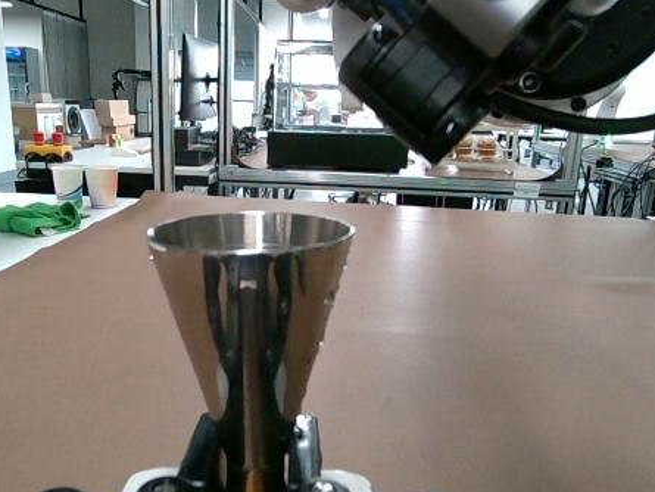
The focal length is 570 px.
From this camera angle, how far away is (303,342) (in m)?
0.126

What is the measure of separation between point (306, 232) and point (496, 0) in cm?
10.5

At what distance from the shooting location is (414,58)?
213 mm

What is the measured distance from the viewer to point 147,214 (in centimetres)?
111.7

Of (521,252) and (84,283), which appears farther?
(521,252)

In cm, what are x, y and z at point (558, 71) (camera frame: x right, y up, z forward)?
(8.7, 6.6, 22.0)

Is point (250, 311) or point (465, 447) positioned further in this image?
point (465, 447)

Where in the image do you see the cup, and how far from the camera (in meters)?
(250, 320), 0.117 meters

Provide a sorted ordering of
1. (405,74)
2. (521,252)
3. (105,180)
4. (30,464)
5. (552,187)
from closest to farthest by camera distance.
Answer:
(405,74), (30,464), (521,252), (105,180), (552,187)

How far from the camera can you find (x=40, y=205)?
1.065 meters

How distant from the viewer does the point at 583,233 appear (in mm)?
1141

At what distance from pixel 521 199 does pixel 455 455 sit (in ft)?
5.528

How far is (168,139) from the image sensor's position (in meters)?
1.291

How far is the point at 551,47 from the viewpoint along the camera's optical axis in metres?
0.203

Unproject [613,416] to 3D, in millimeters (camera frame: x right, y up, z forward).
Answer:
(227, -135, 464)

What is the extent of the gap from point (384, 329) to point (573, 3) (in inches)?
18.00

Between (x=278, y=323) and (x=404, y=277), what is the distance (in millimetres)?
691

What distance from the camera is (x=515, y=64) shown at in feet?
0.677
